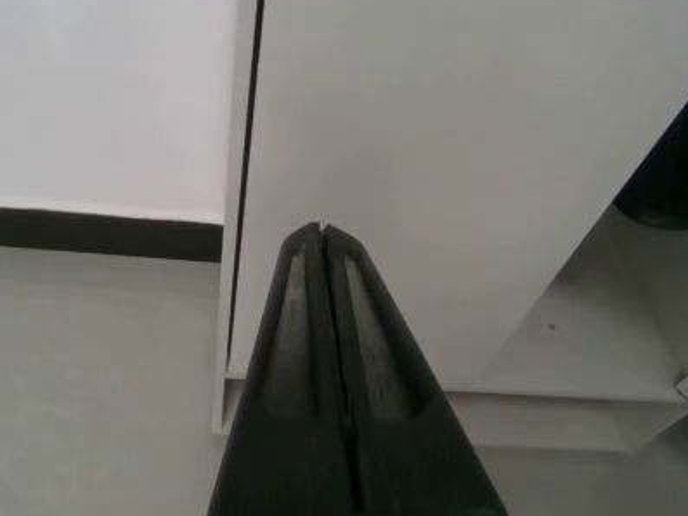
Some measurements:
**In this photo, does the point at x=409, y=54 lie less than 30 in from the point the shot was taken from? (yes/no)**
Yes

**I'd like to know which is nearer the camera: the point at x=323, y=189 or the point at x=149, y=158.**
point at x=323, y=189

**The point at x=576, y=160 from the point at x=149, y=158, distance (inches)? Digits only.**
18.4

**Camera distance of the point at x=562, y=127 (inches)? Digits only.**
13.7

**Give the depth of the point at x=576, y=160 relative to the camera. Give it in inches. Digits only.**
14.5

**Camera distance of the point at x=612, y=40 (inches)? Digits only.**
12.3

